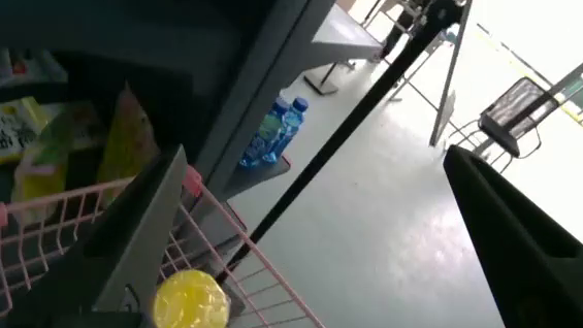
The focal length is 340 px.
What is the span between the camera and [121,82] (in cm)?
59.3

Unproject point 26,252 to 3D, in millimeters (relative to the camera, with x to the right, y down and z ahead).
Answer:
(-426, 142, 532)

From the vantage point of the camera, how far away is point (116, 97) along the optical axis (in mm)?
623

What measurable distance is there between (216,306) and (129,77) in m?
0.420

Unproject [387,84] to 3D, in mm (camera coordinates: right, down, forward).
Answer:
(154, -128, 546)

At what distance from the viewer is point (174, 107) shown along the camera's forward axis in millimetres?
506

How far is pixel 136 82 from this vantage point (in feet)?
1.833

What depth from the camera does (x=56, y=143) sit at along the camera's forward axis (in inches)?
19.00

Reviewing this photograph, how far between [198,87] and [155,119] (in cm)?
15.7

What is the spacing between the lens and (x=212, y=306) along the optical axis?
33.4 centimetres

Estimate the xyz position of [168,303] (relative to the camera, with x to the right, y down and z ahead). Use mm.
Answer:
(-114, 130, 309)

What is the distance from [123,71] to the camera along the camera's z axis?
57.6 centimetres

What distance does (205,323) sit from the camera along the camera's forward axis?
323mm

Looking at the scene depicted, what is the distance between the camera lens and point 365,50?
1.681ft
